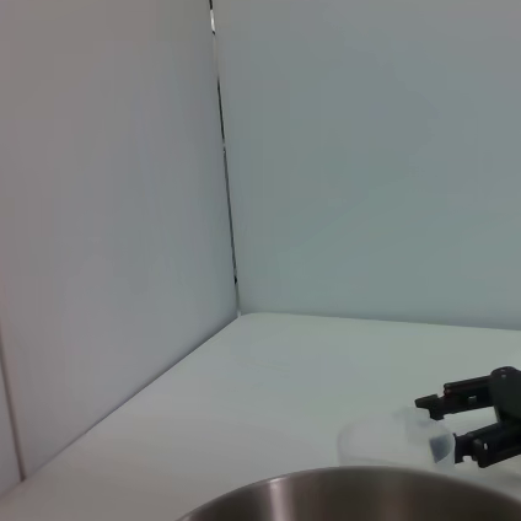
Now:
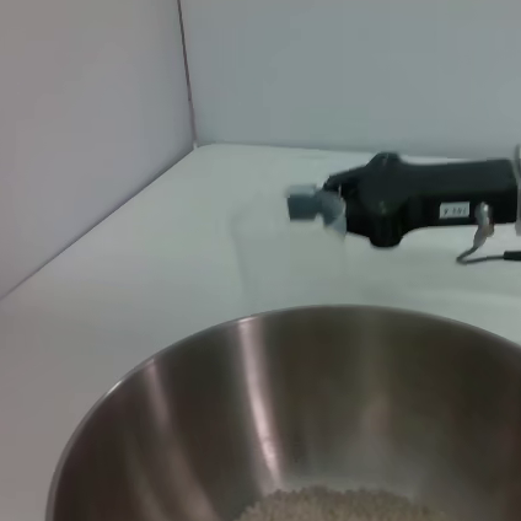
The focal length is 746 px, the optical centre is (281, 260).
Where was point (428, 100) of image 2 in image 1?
[460, 273]
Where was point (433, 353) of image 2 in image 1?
[462, 519]
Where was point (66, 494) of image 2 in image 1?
out of view
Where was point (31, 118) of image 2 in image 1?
[92, 289]
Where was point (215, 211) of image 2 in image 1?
[256, 376]
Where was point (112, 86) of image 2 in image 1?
[166, 260]
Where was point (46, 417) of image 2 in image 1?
out of view
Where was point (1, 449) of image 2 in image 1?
out of view
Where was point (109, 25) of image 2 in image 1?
[167, 207]
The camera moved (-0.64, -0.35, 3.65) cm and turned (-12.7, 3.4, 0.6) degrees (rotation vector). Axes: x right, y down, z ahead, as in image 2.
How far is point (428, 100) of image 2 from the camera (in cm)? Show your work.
Same point in image 1: (460, 273)
Lens distortion: small
Corrected for the turn = (460, 273) rotated by (12.7, -3.4, -0.6) degrees = (416, 105)
Parallax in x = 416 - 428 = -12 px
Pixels from centre = 416 - 281 = 135 px
Depth = (focal length * move right - pixels from centre * move ahead) / parallax = (746 * (-0.64) - 135 * 3.65) / (-12) = (-477.44 - 492.75) / (-12) = -970.19 / (-12) = 80.8 cm
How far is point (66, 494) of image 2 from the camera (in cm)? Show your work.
Same point in image 1: out of view, so can't triangulate
Estimated depth ~ 28.4 cm
